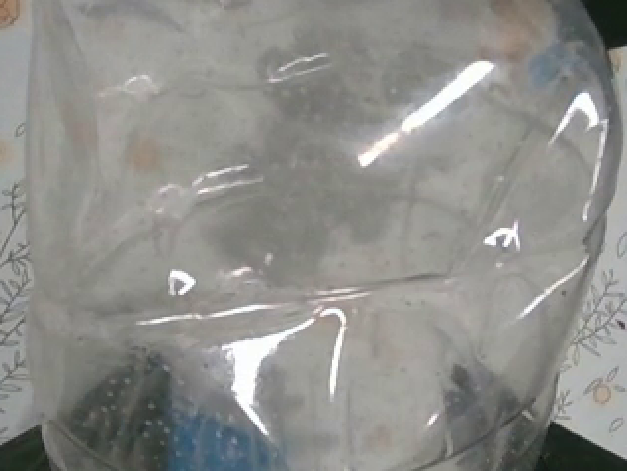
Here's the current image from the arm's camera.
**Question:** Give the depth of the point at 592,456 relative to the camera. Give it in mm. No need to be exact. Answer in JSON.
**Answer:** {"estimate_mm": 93}

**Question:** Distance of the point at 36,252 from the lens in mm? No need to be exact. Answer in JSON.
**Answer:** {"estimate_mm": 284}

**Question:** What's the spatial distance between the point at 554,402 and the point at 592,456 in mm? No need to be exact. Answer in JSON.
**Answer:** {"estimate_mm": 240}

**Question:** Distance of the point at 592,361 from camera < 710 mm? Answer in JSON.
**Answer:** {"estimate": true}

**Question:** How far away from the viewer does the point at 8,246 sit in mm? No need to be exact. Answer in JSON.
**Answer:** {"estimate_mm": 286}

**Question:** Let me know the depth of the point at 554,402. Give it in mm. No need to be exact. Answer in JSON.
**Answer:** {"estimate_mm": 320}

